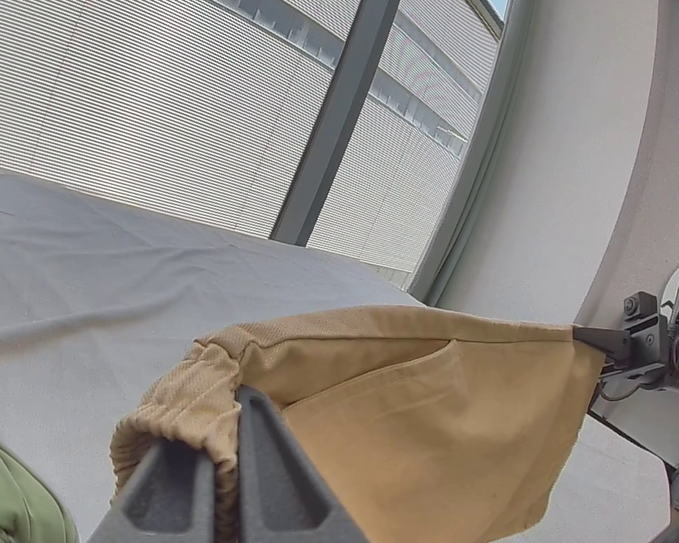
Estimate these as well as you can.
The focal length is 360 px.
- What's the depth to the surface at <314, 86>?
- About 1.40 meters from the camera.
- How far away from the viewer does the surface at <261, 60> sit?
- 1.17 meters or so.
- Is the surface at <430, 271> nearer to the point the photo was taken from than the surface at <90, 133>? Return a boolean.
- false
- How far is the surface at <90, 133> located from the surface at <479, 288>?
- My estimate is 2.04 meters.
